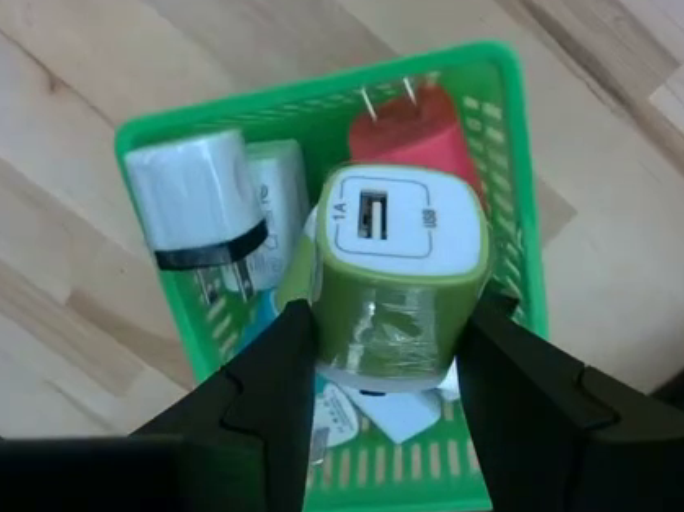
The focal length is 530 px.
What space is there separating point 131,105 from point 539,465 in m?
0.192

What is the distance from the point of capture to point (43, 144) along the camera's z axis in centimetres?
21.5

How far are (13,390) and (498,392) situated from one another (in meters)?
0.271

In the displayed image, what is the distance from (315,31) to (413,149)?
66 mm

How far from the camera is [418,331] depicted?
0.301ft

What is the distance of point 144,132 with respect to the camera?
148mm

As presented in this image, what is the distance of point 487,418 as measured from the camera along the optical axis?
87 millimetres

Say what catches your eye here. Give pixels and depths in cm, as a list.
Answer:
- green charger (402, 268): 8.3 cm

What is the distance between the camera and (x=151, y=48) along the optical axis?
195 mm

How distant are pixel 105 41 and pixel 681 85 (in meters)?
0.207

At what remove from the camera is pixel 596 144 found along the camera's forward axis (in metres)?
0.190

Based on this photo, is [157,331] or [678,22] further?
[157,331]

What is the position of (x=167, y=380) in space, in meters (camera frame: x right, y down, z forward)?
(-0.083, 0.059, 0.256)

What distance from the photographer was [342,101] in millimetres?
156

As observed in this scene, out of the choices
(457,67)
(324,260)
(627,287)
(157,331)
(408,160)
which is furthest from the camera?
(157,331)

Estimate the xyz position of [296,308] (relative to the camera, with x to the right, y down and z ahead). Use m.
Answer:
(-0.009, 0.010, 0.100)

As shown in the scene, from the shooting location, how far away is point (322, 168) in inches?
7.88

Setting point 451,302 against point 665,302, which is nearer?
point 451,302
